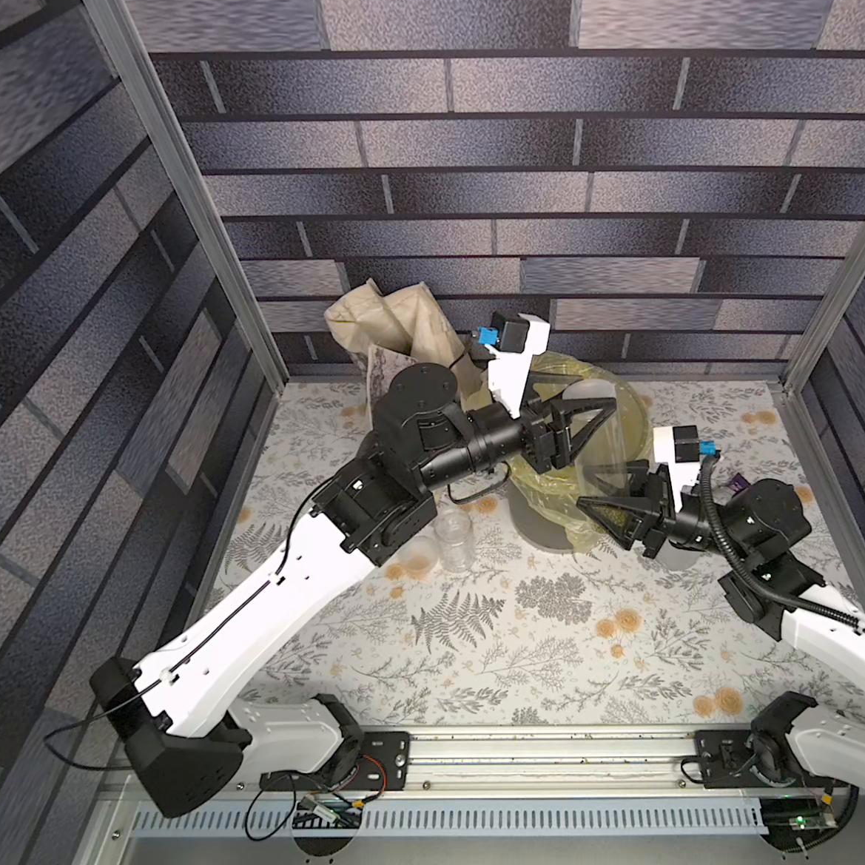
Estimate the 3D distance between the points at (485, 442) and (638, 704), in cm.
55.1
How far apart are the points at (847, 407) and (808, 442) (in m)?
0.128
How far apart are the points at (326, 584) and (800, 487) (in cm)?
94.8
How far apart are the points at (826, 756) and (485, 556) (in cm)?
55.2
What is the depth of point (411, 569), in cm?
93.8
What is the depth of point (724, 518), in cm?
58.2
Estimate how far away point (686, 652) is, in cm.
85.4
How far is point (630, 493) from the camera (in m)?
0.627
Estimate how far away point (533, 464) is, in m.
0.523
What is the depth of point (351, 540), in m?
0.436
